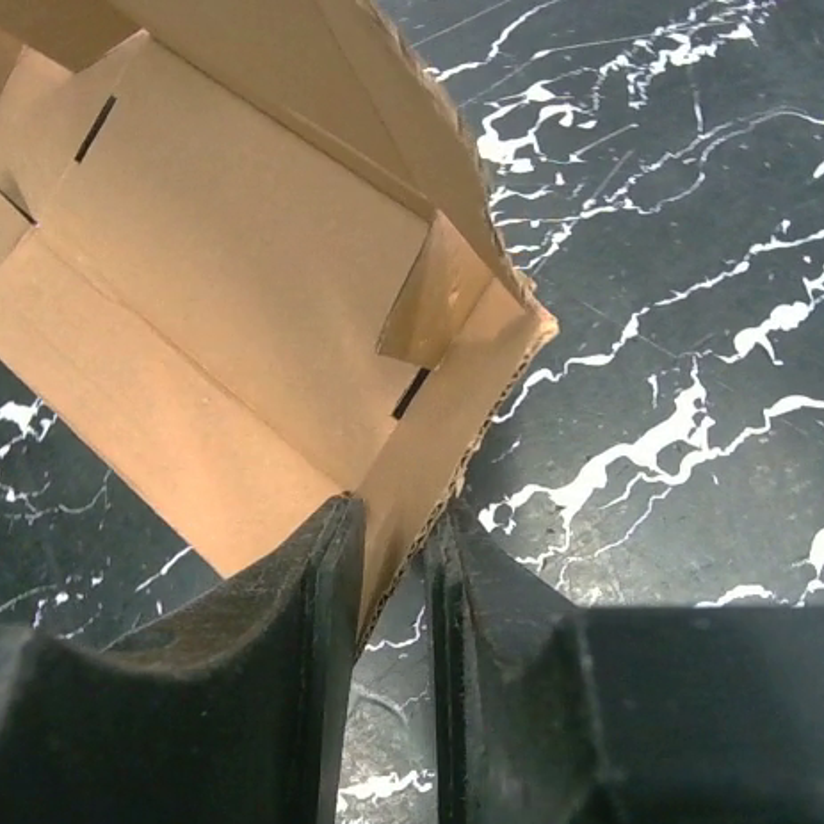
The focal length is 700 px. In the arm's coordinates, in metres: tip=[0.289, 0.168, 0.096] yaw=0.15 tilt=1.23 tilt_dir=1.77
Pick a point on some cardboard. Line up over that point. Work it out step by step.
Cardboard: pixel (203, 214)
Where the gripper would land: (433, 571)
Offset right in the image: about -0.079 m
Offset up in the image: about 0.127 m
Image right, in the arm's axes = (cos(yaw), sin(yaw)) = (cos(0.15), sin(0.15)) = (0.989, 0.149)
Image up, in the arm's axes = (-sin(yaw), cos(yaw)) = (-0.149, 0.989)
Move = offset right * image right + offset up * image up = -0.079 * (0.989, 0.149) + 0.127 * (-0.149, 0.989) = (-0.097, 0.114) m
Target = tip + move = (0.289, 0.168) + (-0.097, 0.114) = (0.192, 0.282) m
Distance to move = sqrt((-0.097)^2 + 0.114^2) = 0.150 m
Lined up before the move (within 0.02 m)? 0.150 >= 0.02, so no
